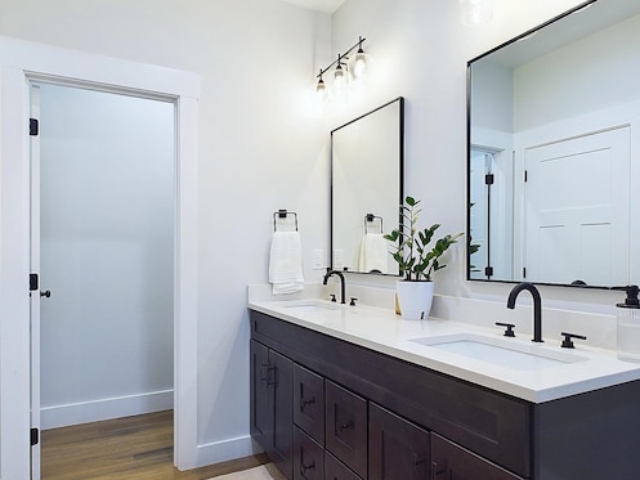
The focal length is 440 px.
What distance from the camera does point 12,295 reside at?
2020 millimetres

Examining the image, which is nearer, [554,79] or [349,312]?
[554,79]

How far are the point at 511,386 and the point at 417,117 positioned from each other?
1513 mm

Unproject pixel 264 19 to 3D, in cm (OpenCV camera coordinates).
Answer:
(-34, -134, 271)

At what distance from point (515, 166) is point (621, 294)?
0.59 metres

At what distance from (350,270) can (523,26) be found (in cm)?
149

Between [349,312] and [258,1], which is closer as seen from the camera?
[349,312]

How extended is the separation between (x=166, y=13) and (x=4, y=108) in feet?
3.23

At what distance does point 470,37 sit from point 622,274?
3.77 ft

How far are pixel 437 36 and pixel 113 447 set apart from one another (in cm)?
290

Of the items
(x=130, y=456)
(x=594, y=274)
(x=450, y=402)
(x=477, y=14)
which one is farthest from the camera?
(x=130, y=456)

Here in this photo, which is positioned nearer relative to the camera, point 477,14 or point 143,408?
point 477,14

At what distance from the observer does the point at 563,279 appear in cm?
150

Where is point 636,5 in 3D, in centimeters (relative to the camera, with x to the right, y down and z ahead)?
(94, -69, 135)

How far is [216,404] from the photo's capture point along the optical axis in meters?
2.50

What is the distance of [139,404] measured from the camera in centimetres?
316

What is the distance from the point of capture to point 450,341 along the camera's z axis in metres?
1.61

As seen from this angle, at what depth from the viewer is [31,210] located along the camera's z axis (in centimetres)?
213

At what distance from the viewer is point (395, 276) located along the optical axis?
2.32 meters

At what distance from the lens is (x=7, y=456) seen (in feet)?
6.54

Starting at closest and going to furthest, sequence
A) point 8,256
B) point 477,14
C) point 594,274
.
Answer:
point 594,274 < point 477,14 < point 8,256

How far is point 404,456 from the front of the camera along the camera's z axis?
133cm

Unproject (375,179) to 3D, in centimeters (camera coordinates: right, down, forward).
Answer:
(31, -33, 246)
